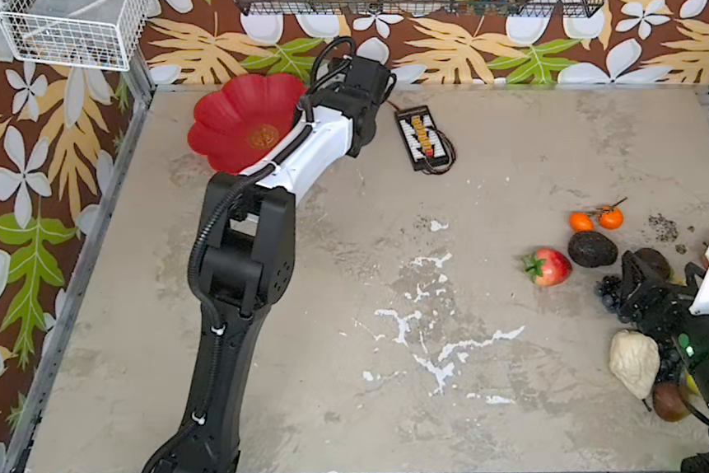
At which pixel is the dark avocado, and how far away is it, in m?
(590, 249), 0.943 m
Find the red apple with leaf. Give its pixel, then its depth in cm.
(546, 267), 93.0 cm
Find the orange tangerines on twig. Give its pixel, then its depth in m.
(610, 217), 1.011 m
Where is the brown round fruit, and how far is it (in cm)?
(670, 405), 80.4 cm
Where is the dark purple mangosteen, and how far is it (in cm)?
(654, 261), 93.4 cm
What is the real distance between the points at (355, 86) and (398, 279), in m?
0.321
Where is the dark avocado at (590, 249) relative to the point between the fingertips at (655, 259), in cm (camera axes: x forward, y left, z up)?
16.1, 3.4, -1.4
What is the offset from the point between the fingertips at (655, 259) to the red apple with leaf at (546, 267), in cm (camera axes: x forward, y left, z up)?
14.8, 10.7, -4.0
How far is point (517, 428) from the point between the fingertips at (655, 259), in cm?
30.0
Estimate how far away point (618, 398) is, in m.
0.853
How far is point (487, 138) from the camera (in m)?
1.150
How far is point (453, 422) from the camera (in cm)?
83.3
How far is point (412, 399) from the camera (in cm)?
85.3
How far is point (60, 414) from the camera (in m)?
0.846
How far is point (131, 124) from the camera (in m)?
1.220
